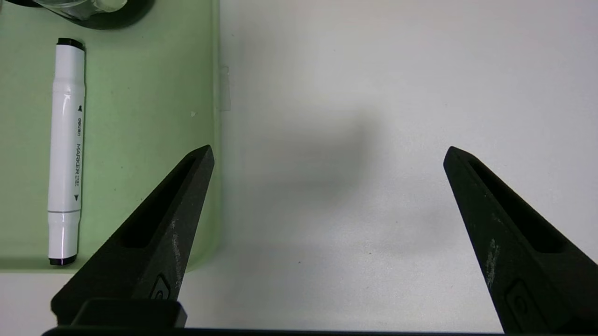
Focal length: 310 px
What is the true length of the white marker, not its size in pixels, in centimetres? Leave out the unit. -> 15.1
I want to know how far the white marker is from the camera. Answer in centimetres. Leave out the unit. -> 20.0
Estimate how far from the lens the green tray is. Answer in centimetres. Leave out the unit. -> 21.0
